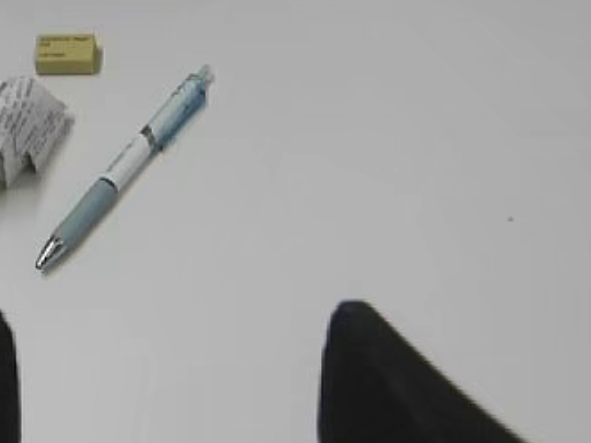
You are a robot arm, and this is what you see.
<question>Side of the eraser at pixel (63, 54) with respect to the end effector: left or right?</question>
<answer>left</answer>
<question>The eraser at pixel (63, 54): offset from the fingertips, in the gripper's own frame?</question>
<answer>left by 5.1 centimetres; down by 5.4 centimetres; forward by 35.7 centimetres</answer>
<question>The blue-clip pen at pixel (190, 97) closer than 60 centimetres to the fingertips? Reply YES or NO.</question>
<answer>YES</answer>
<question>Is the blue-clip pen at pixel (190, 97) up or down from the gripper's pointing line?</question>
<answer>down</answer>
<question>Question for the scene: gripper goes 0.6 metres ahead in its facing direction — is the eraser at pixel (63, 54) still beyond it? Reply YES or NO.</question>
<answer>NO</answer>
